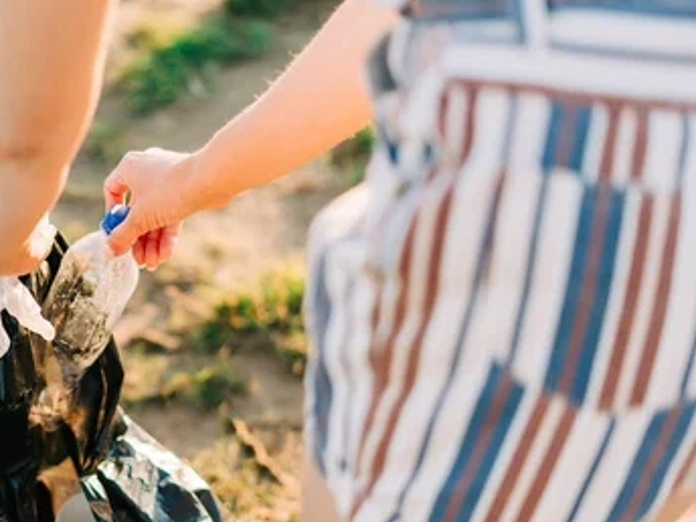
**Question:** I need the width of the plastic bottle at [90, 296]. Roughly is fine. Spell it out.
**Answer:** seven centimetres

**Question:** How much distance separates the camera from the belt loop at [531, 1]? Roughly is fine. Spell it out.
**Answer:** one hundred twenty centimetres

